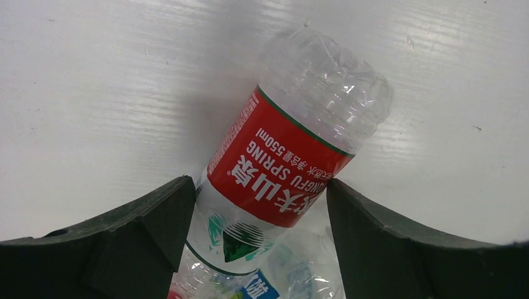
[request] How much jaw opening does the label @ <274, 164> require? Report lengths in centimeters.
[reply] 5.6 centimeters
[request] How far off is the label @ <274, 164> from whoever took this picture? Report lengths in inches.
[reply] 4.9 inches
